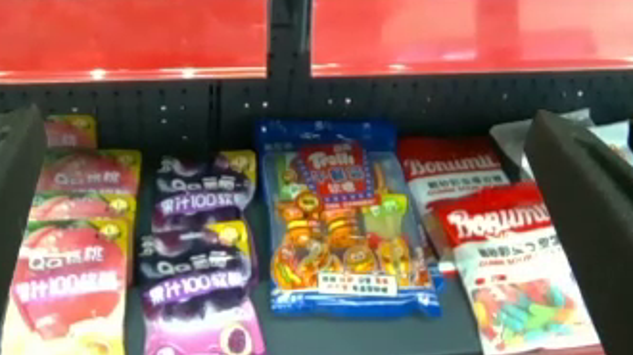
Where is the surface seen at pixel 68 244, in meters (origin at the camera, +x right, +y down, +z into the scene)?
(-0.238, 0.065, 0.572)

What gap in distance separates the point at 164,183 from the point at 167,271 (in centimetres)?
11.2

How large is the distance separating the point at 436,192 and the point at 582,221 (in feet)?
1.957

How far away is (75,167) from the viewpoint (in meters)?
0.661

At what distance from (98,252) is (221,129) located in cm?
21.2

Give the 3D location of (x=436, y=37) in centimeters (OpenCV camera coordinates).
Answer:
(4.8, -5.8, 26.2)

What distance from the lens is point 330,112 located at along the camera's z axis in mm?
732

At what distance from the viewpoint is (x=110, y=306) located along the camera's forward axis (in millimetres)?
558

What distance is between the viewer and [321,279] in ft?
1.967

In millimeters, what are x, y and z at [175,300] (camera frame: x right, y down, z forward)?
(-134, 116, 579)

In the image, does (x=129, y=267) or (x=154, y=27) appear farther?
(x=129, y=267)

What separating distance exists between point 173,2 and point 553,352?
1.750ft

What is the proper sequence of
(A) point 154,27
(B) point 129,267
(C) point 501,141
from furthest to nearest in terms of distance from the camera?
1. (C) point 501,141
2. (B) point 129,267
3. (A) point 154,27

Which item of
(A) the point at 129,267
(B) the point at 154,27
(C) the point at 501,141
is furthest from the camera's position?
(C) the point at 501,141

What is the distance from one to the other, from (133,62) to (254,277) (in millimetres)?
399

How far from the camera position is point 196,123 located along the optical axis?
2.291 ft

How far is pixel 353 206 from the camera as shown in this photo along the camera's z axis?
659mm

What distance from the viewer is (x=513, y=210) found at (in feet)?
2.223

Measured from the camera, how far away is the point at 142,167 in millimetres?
685

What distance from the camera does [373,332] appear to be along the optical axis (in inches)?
23.76

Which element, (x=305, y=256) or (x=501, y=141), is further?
(x=501, y=141)

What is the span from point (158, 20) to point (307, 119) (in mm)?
487

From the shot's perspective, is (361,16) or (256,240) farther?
(256,240)
